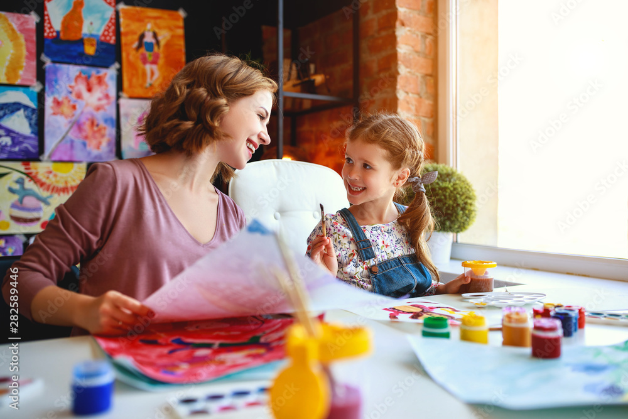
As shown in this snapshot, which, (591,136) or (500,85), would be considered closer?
(591,136)

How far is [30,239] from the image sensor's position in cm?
218

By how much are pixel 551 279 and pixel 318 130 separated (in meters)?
1.55

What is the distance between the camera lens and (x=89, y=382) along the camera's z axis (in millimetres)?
407

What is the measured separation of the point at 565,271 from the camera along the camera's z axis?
6.02 ft

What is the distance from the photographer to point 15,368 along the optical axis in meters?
0.54

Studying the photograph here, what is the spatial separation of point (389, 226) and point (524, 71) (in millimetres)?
1150

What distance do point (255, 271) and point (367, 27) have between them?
2255mm

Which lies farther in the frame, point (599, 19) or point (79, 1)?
point (79, 1)

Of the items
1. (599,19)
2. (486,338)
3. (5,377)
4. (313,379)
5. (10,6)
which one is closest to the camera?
(313,379)

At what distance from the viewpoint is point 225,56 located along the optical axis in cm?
116

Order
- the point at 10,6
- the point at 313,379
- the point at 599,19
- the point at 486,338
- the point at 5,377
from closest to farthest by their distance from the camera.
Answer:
the point at 313,379 < the point at 5,377 < the point at 486,338 < the point at 599,19 < the point at 10,6

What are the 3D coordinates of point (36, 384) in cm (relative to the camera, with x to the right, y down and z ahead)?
(-29, 18, 47)

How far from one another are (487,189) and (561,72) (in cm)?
62

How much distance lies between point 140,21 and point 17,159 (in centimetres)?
94

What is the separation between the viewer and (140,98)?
2414 millimetres

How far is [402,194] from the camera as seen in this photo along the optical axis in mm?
1966

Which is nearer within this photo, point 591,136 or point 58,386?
point 58,386

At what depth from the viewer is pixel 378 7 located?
2.41 m

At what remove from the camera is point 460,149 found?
2.43 m

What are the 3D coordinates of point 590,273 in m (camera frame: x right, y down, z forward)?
(1.06, 0.25, 1.74)

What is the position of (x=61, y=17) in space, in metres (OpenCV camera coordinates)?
(-1.24, -0.95, 2.22)

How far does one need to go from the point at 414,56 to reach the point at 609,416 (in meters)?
2.22
